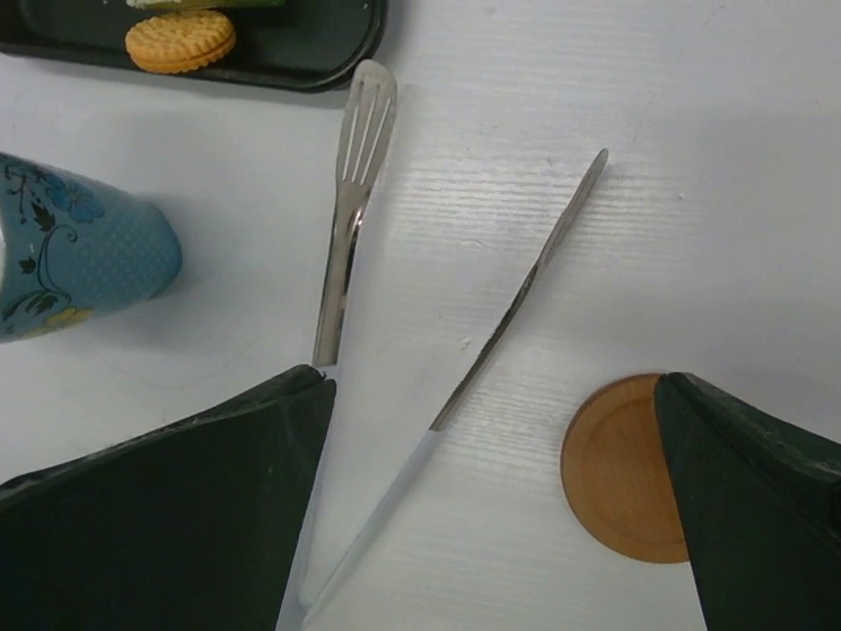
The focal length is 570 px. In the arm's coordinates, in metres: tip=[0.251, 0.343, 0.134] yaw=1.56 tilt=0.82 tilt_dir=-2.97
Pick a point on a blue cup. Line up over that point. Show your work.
Blue cup: pixel (62, 246)
Where the gripper would land: (546, 332)
Error right in the image ≈ -0.185 m
Error up in the image ≈ 0.039 m
Image right, in the arm's axes = (cos(yaw), sin(yaw)) = (cos(1.56), sin(1.56)) = (0.011, 1.000)
Image up, in the arm's axes = (-sin(yaw), cos(yaw)) = (-1.000, 0.011)
Move = error right * image right + error up * image up = -0.185 * (0.011, 1.000) + 0.039 * (-1.000, 0.011) = (-0.041, -0.185) m
Target = tip + move = (0.251, 0.343) + (-0.041, -0.185) = (0.210, 0.158) m
Length of the move = sqrt((-0.041)^2 + (-0.185)^2) = 0.189 m
Already lined up (within 0.02 m)? 0.189 >= 0.02, so no
